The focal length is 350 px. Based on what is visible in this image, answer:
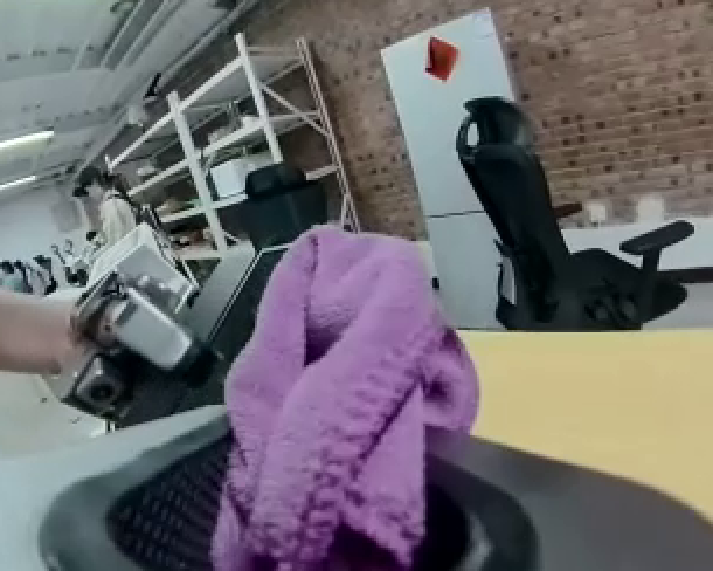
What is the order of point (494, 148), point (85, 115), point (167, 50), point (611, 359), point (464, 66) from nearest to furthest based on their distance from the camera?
point (611, 359)
point (494, 148)
point (464, 66)
point (167, 50)
point (85, 115)

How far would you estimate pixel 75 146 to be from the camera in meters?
3.87

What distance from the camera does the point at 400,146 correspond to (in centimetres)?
208.4

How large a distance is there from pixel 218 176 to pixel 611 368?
7.798ft

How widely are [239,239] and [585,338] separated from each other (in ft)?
8.90

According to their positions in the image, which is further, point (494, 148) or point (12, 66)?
point (12, 66)

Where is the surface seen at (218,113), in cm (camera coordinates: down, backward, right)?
(-147.4, -266.9, -115.0)

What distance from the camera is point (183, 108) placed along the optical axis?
2123mm

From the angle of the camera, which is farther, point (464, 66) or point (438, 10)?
point (438, 10)

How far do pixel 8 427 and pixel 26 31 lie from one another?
2.87 m

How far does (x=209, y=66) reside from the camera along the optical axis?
8.356ft

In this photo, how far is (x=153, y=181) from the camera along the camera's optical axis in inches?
107.17

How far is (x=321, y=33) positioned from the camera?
1964mm

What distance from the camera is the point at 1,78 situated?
165.6 centimetres

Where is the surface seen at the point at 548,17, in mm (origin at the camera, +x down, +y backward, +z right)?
(-1235, -1382, 978)

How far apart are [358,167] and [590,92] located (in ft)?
4.59

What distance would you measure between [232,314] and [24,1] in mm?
2822

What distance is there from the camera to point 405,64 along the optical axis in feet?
4.36

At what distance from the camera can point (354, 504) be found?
2.88 inches

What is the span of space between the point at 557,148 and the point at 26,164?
571.0 centimetres

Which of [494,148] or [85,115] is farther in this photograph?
[85,115]

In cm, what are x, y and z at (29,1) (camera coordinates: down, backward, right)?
(-178.7, -123.0, -199.6)

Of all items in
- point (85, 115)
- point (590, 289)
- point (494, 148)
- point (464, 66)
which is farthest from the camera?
point (85, 115)
